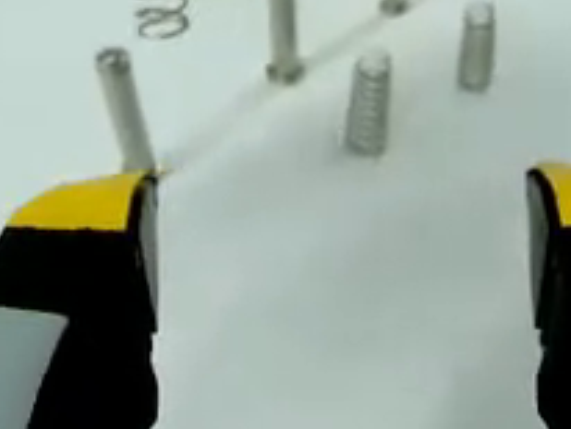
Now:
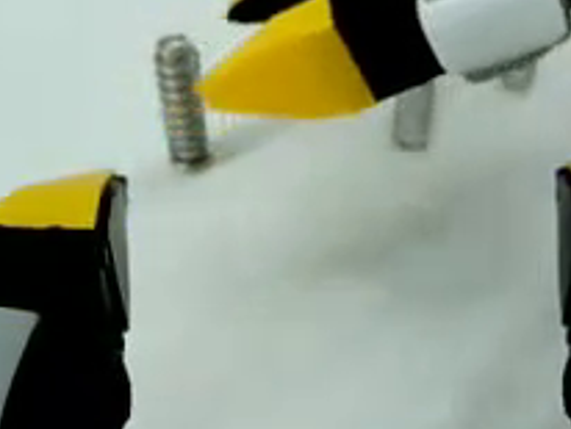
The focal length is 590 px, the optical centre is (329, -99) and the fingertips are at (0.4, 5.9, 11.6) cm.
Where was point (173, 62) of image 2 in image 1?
[114, 74]
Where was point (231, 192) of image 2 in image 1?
[185, 200]
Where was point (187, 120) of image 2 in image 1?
[132, 129]
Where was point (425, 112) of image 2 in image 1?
[380, 115]
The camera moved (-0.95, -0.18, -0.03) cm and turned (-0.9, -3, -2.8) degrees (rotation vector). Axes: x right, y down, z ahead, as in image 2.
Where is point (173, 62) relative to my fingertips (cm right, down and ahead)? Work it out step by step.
Match in image 1: (114, 74)
Lens distortion: too large to triangulate
Depth by eye ~ 18.2 cm
Right of the camera ~ -5.1 cm
Down from the camera ~ 5.2 cm
From the fingertips = (right, down, depth) - fingertips = (-5.1, 5.2, 18.2) - (0.4, 5.9, 11.6) = (-5.5, -0.7, 6.6) cm
Between the fingers? no
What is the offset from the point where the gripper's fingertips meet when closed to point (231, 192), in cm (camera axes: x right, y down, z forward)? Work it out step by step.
Match in image 1: (185, 200)
Lens distortion: too large to triangulate
Depth by eye ~ 19.4 cm
Right of the camera ~ -3.6 cm
Down from the camera ~ 10.6 cm
From the fingertips = (right, down, depth) - fingertips = (-3.6, 10.6, 19.4) - (0.4, 5.9, 11.6) = (-4.0, 4.7, 7.8) cm
Between the fingers? no
